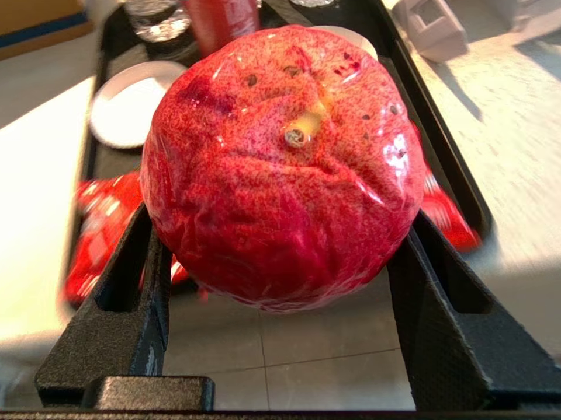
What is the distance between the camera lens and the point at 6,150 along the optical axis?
0.403 m

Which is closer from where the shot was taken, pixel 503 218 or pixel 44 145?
pixel 503 218

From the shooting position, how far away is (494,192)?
11.46 inches

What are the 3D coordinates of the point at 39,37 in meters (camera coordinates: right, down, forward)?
(-0.321, -0.230, 0.478)

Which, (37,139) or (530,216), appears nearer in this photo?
(530,216)

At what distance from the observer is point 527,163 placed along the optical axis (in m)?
0.300

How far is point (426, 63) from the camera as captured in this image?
35.9 centimetres

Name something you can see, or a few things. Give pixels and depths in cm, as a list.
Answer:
- black tray (447, 146): 30.1 cm
- counter (532, 146): 30.7 cm

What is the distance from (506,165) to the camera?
0.988ft

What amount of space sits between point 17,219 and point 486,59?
18.20 inches

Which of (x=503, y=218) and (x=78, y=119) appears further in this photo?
(x=78, y=119)

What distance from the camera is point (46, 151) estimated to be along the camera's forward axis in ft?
1.300

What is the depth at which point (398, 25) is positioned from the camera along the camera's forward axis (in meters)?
0.386

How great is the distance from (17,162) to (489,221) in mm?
450

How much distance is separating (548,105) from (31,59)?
1.908 feet

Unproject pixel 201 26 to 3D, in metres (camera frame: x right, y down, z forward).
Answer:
(-0.071, -0.164, 0.333)

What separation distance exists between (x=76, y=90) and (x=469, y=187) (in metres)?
0.430

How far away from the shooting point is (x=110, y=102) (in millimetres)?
409
